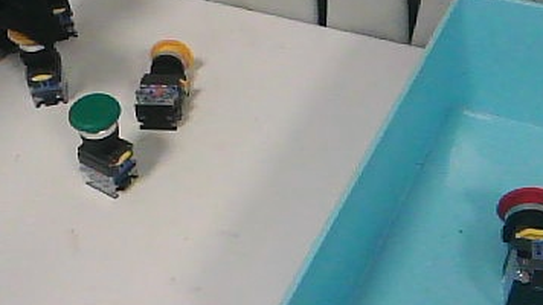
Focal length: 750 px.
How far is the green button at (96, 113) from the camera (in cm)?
55.5
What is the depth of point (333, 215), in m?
0.407
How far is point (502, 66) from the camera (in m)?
0.544
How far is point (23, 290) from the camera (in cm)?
53.5
